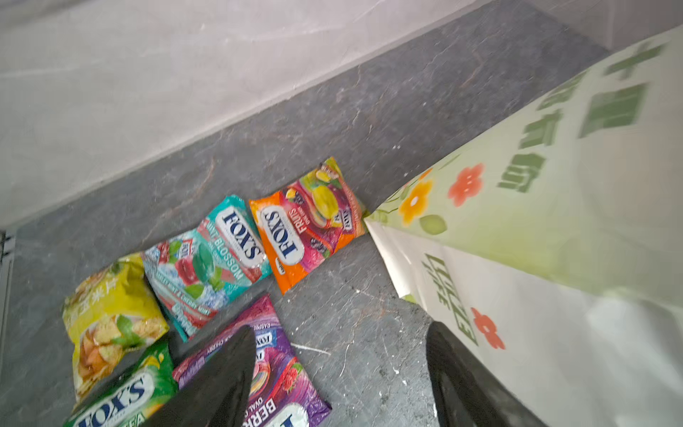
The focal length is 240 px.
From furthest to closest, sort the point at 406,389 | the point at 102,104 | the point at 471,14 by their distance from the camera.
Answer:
the point at 471,14 → the point at 102,104 → the point at 406,389

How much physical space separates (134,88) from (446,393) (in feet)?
1.68

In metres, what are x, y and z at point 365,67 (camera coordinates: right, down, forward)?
(0.051, -0.261, 0.491)

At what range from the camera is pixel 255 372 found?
26.9cm

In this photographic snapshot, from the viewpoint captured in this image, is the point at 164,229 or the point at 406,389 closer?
the point at 406,389

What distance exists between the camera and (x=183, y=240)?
34.3 cm

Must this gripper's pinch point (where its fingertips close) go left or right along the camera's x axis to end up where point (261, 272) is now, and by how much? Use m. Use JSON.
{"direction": "left", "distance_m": 0.108}

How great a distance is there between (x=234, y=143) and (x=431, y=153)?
350mm

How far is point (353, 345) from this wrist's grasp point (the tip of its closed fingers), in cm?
22.9

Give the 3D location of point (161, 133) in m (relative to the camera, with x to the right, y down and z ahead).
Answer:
(-0.329, -0.120, 0.437)

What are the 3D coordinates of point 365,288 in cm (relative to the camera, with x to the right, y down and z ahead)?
(3.3, 10.6, 32.0)

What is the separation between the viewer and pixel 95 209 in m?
0.41

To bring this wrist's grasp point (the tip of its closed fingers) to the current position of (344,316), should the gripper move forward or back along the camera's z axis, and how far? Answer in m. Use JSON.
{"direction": "forward", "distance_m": 0.213}

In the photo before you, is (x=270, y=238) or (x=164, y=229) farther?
(x=164, y=229)

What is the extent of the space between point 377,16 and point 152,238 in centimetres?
55.5

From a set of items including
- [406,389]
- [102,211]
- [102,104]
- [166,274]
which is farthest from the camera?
[102,211]

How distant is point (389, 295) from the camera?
1.028 feet

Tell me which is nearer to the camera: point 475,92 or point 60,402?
point 60,402

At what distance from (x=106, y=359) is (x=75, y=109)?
333mm

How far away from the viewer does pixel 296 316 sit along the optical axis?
0.31 metres

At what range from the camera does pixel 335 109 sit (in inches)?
17.79

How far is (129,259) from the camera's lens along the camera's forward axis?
320 mm

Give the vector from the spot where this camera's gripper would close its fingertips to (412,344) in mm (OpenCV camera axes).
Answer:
(86, 109, 193)

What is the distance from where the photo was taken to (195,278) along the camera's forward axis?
31.5 cm

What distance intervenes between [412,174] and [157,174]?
0.45 m

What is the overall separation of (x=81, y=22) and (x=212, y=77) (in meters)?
0.15

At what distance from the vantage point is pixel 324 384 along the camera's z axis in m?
0.28
